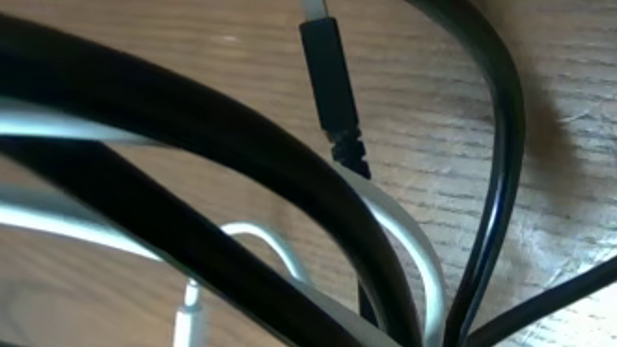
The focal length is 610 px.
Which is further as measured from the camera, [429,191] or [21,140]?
[429,191]

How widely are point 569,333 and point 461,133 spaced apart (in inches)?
2.35

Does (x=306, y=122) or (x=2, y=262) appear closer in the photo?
(x=306, y=122)

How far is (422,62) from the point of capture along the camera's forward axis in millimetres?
154

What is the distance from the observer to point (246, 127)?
0.233 feet

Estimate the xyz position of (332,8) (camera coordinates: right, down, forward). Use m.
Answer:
(0.007, -0.044, 0.166)

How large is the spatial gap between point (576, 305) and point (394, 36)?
8.3 centimetres

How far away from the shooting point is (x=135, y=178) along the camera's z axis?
0.068m

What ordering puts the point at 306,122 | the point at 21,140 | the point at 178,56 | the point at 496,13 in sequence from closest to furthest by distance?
1. the point at 21,140
2. the point at 496,13
3. the point at 306,122
4. the point at 178,56

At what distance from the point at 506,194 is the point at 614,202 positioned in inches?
0.99

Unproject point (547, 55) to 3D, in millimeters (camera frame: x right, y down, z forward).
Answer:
(54, -27, 132)

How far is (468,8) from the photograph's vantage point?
5.38 inches

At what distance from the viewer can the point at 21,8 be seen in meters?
0.264

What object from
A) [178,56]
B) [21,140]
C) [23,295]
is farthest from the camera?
[23,295]

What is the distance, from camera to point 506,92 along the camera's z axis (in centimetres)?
13.8

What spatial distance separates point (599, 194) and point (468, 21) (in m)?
0.050

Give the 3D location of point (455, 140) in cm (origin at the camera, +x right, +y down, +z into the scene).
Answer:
(3.8, -0.8, 15.4)

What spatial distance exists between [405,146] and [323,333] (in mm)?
92

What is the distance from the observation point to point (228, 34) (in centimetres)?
19.4

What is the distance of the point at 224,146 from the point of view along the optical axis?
7.0 centimetres

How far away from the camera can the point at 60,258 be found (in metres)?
0.314

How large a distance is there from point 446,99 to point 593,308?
0.065 metres

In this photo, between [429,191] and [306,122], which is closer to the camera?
[429,191]
